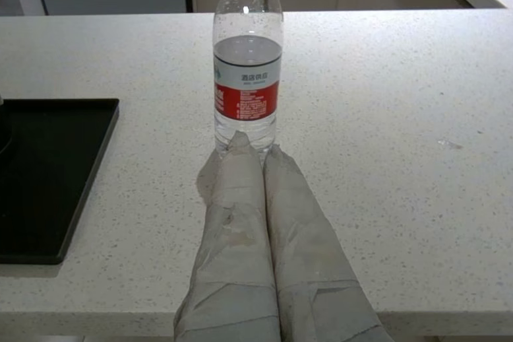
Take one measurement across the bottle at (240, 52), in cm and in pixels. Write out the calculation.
True size ≈ 5.9 cm
Opposite edges: (213, 52), (281, 52)
Size in the image = 281 − 213 = 68 px
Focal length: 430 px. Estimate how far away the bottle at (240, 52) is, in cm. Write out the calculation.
Depth = focal length × true size / size in the image = 430 × 5.9 / 68 = 37.3 cm
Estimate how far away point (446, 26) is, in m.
0.68
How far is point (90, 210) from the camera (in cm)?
39.9
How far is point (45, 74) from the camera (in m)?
0.59
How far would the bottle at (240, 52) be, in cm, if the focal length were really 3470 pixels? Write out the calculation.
Depth = focal length × true size / size in the image = 3470 × 5.9 / 68 = 301.1 cm
